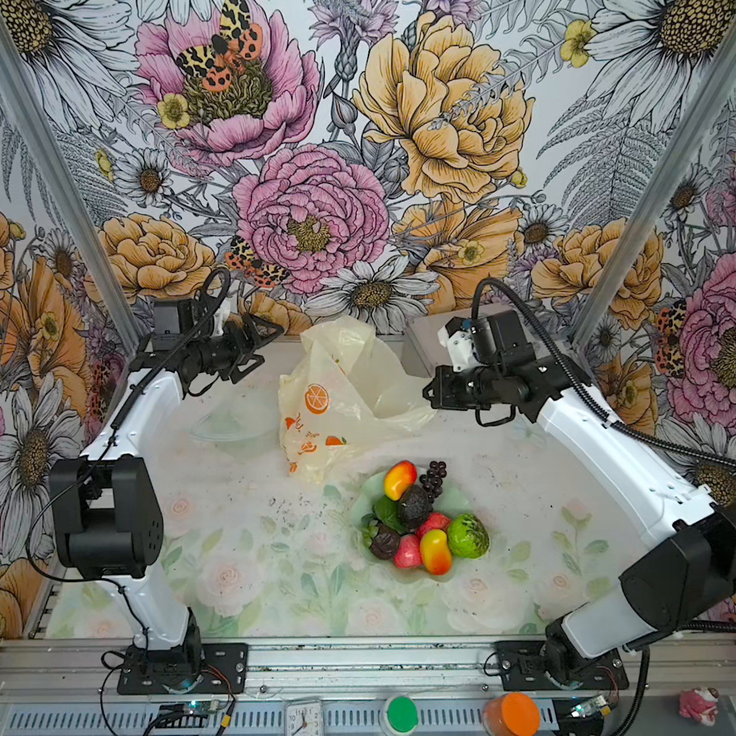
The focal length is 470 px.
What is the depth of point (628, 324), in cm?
108.6
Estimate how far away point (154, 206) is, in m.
0.998
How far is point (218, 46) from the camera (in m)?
0.791
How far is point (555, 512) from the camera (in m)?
0.937
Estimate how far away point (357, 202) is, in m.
0.998
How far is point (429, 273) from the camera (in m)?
1.131
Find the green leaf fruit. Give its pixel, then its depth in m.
(387, 510), 0.864 m
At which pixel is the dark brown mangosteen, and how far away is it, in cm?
(385, 544), 80.8 cm
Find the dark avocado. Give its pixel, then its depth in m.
(416, 503), 0.830 m
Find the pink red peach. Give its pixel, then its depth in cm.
(408, 555), 81.4 cm
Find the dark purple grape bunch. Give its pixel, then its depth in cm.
(432, 481), 90.5 cm
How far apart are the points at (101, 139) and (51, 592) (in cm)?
85.6
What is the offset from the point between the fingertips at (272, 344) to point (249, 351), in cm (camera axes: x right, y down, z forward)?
-2.4, 2.0, -9.6
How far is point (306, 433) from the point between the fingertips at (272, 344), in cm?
18.3
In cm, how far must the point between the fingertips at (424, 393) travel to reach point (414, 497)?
18.9
